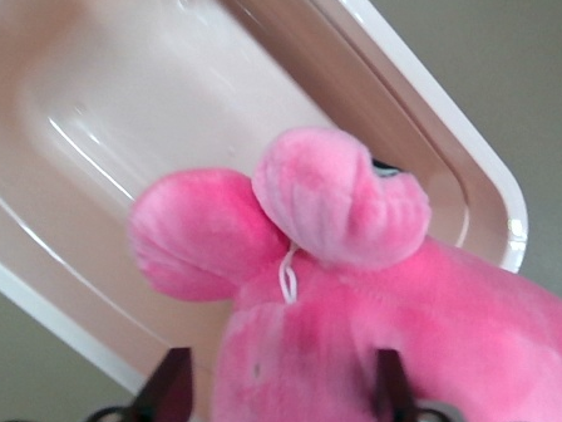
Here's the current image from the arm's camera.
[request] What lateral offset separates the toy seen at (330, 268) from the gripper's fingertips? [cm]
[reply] right by 1.4 centimetres
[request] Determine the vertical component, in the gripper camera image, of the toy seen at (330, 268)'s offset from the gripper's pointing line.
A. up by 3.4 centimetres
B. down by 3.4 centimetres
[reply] A
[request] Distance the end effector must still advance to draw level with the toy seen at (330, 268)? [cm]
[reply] 1.3 centimetres
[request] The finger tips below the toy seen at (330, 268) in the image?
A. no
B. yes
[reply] B
